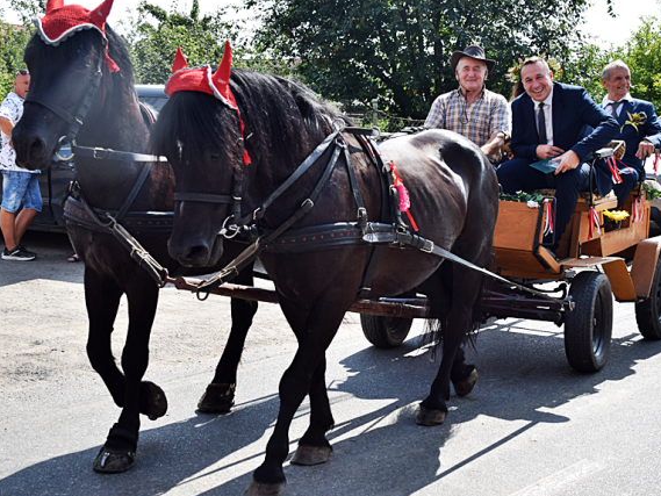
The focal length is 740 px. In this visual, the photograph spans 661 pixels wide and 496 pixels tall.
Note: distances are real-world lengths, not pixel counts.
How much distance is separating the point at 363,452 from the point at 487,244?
164cm

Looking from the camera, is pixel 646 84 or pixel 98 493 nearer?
pixel 98 493

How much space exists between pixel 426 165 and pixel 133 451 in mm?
2239

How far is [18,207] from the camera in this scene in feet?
27.2

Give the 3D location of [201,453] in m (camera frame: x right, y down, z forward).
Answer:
(-0.68, 1.08, 3.90)

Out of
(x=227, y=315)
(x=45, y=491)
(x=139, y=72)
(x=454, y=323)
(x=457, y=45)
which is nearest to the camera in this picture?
(x=45, y=491)

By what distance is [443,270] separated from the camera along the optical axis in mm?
4783

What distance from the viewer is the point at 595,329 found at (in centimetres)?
541

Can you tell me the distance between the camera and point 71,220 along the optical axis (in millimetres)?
3694

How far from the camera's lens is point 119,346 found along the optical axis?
5.89 metres

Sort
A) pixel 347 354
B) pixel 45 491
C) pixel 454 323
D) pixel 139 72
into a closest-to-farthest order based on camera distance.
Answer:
pixel 45 491, pixel 454 323, pixel 347 354, pixel 139 72

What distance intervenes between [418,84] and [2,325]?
9.78 metres

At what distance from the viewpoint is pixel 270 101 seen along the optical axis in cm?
327

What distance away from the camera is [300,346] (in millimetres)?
3506

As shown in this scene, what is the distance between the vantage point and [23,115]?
3.16 m

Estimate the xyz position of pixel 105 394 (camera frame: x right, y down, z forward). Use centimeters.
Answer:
(-145, 94, 477)

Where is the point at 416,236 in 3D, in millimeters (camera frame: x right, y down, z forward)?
(444, -60, 3793)

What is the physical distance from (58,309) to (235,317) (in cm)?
285

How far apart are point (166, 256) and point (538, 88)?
10.7ft

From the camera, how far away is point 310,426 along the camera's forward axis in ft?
12.7

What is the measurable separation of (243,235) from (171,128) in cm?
61

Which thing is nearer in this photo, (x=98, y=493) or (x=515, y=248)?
(x=98, y=493)

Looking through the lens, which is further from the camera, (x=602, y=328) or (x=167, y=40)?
(x=167, y=40)
